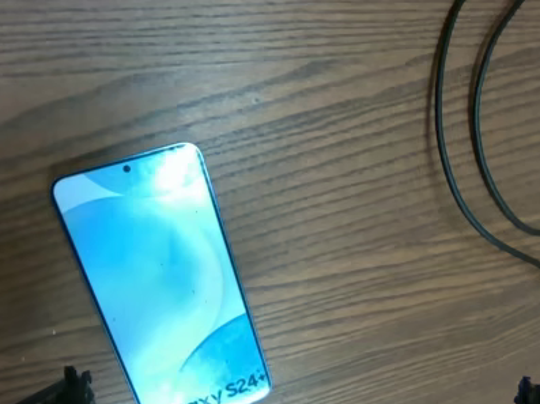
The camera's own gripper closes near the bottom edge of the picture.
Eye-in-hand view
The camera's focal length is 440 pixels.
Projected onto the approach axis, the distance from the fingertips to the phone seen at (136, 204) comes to 5 in.
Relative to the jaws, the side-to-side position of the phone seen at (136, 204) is 3 in left.
